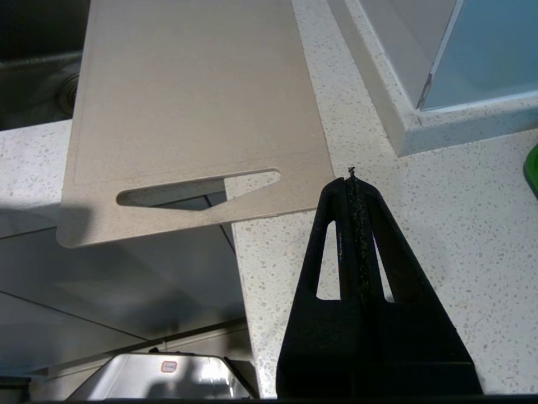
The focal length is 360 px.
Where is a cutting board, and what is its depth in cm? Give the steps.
Location: (190, 111)
Opposite edges: (73, 123), (321, 123)
Size in pixels = 321 − 73 = 248 px
True size ≈ 25.9 cm
Depth = focal length × true size ÷ size in pixels = 360 × 25.9 ÷ 248 = 37.6 cm
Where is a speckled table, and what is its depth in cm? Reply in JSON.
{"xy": [460, 253], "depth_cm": 32.3}
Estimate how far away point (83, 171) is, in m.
0.350
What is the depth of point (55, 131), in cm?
37.6
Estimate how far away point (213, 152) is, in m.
0.363
